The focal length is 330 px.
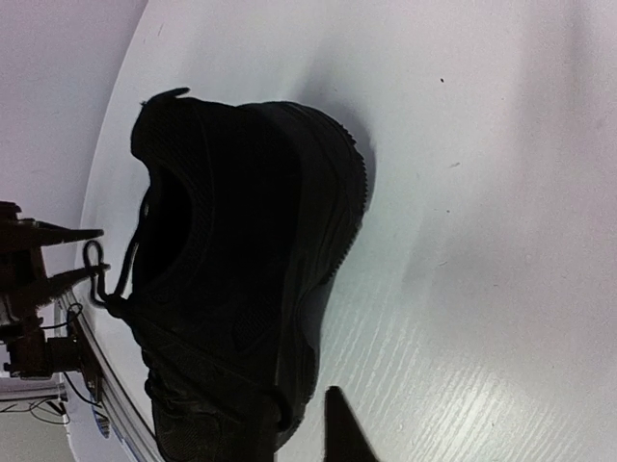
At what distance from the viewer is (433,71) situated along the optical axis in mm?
166

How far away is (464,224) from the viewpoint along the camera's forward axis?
0.499 feet

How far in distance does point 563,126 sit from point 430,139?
0.240ft

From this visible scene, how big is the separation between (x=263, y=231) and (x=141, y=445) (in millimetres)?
391

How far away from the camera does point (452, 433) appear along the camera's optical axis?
0.462ft

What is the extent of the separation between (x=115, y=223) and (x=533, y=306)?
48.4cm

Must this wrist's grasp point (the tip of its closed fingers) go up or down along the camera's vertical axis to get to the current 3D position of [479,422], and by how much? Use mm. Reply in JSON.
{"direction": "down", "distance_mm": 46}

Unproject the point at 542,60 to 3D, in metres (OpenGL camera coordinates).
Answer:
(0.126, 0.090, -0.126)

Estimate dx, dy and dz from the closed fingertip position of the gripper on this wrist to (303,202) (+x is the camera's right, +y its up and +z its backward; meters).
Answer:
(-0.001, 0.064, -0.052)

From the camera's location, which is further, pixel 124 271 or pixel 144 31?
pixel 144 31

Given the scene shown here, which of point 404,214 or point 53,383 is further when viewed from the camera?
point 53,383

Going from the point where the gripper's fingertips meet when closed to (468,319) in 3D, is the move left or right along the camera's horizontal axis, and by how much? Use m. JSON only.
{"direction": "right", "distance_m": 0.080}

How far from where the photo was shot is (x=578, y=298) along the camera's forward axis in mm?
113

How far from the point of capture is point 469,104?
0.153 meters

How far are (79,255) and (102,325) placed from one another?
19.4 cm

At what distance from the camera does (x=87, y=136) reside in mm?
546

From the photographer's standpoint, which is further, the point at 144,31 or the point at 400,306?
the point at 144,31

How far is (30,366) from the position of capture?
0.368m

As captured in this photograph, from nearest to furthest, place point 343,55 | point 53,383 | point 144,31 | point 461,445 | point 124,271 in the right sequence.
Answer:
point 461,445
point 343,55
point 124,271
point 144,31
point 53,383

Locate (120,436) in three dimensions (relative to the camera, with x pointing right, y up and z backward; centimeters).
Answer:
(-27.0, -30.6, -37.9)

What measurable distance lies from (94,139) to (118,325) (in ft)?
1.277

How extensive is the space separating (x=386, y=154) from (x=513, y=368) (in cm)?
13.4

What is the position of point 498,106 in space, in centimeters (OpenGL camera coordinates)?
(10.2, 6.5, -14.3)

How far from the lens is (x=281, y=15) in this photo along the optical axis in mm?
250

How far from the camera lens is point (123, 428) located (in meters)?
0.370

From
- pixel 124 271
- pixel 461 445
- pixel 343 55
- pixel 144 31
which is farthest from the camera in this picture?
pixel 144 31

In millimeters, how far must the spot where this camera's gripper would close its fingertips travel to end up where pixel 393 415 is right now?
100
